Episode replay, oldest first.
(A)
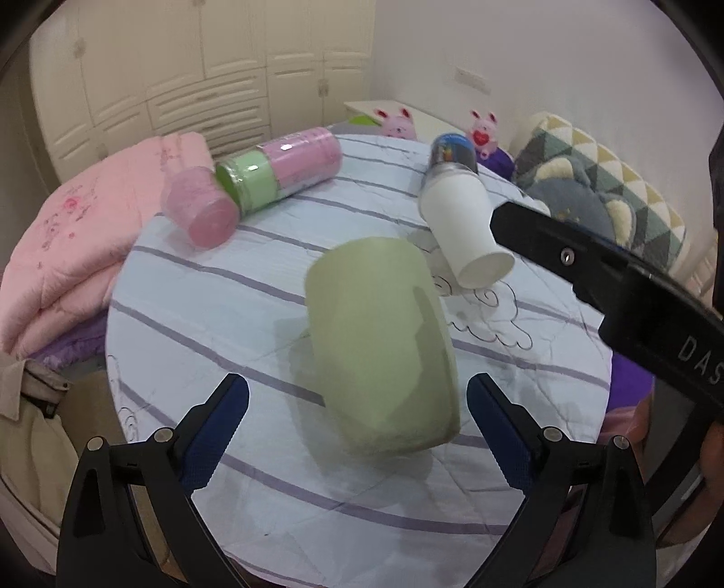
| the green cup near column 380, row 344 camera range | 12.0 centimeters |
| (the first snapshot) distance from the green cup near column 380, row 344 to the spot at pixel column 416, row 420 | 3.7 centimeters |
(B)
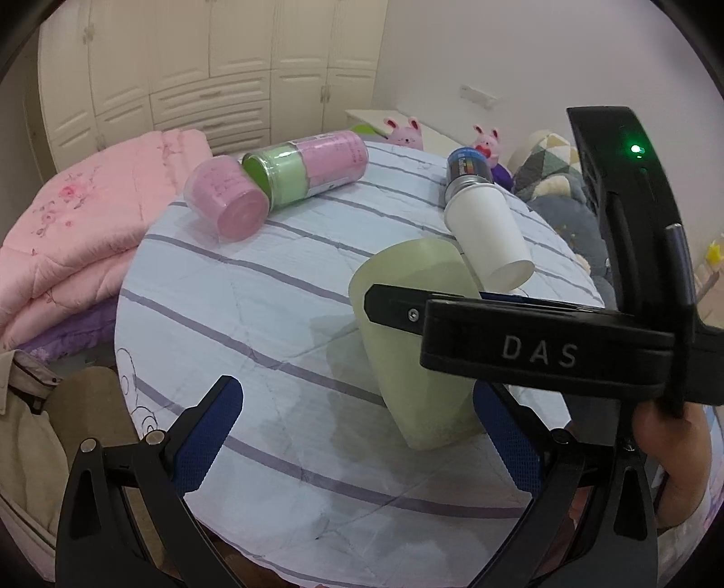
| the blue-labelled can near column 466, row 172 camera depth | 27.9 centimeters |
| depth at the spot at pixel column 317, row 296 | 21.0 centimeters |
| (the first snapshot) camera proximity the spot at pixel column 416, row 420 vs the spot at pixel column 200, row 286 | The spot at pixel column 416, row 420 |
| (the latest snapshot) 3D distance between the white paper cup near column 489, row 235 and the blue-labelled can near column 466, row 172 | 11.2 centimeters |
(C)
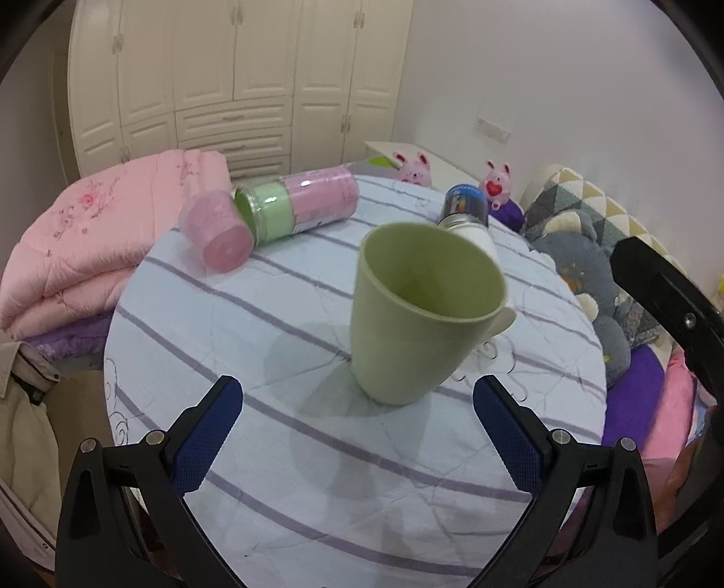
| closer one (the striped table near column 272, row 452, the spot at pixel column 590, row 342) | The striped table near column 272, row 452 |
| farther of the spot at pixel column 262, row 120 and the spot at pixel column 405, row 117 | The spot at pixel column 405, row 117 |
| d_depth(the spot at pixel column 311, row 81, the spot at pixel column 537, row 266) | 107.2 centimeters |
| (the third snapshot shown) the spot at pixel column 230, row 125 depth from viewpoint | 140.9 centimeters |
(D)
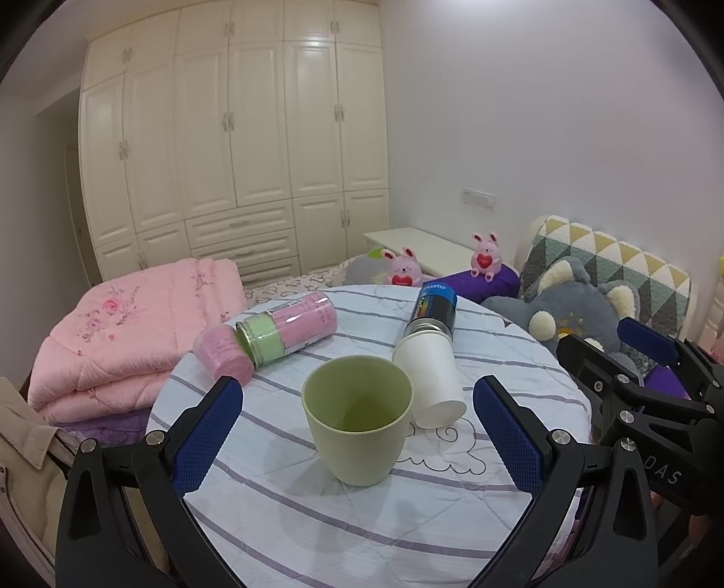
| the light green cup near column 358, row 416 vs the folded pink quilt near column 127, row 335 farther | The folded pink quilt |
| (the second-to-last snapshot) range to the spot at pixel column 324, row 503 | 12.7 centimeters |
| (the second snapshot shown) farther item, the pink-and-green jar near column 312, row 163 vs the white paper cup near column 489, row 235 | The pink-and-green jar |
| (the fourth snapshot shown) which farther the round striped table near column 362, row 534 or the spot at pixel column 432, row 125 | The spot at pixel column 432, row 125 |
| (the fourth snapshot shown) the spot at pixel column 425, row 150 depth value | 159.8 centimeters |
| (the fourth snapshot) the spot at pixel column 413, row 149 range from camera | 170.3 centimeters |
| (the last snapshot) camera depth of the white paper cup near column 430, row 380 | 25.3 centimeters |
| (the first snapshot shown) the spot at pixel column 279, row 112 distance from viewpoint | 154.3 centimeters |
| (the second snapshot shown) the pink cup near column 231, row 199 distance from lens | 20.5 centimeters |
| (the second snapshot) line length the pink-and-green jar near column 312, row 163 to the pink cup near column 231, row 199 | 9.4 centimeters |
